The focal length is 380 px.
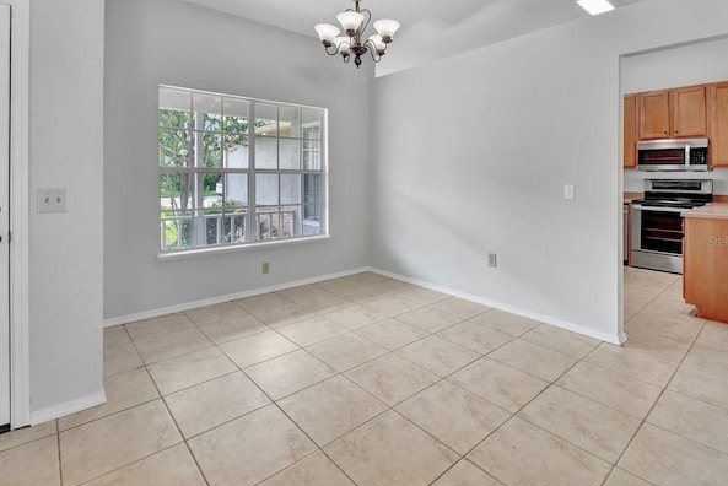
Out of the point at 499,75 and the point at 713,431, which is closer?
the point at 713,431

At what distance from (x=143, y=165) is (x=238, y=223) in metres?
1.07

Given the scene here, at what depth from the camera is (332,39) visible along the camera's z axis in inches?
113

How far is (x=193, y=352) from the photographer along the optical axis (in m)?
2.89

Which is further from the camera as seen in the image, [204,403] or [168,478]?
[204,403]

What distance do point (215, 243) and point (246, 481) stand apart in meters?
2.83

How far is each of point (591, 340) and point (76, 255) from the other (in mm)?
3564

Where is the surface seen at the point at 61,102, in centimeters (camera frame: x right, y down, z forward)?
(-154, -72, 200)

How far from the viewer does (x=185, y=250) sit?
12.6 ft

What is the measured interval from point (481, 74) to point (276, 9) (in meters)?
2.09

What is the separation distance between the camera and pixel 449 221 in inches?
166

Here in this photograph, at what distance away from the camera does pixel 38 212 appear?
1.98 meters

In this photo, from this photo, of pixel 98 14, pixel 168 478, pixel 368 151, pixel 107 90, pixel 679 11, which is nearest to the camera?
pixel 168 478

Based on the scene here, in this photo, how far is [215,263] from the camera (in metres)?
3.98

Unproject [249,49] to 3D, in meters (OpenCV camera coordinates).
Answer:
(-1.18, -2.01, 3.99)

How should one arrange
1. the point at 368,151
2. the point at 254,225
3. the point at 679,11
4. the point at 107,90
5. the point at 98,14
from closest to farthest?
the point at 98,14 → the point at 679,11 → the point at 107,90 → the point at 254,225 → the point at 368,151

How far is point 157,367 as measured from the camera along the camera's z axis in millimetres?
2658

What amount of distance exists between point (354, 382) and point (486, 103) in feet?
9.45

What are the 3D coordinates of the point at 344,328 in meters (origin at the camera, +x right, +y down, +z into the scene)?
(-0.17, 0.74, 3.35)

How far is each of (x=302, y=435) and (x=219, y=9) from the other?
3.84 m

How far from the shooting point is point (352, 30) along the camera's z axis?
266 centimetres

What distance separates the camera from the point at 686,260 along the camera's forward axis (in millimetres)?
3589

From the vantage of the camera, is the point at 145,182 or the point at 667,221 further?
the point at 667,221
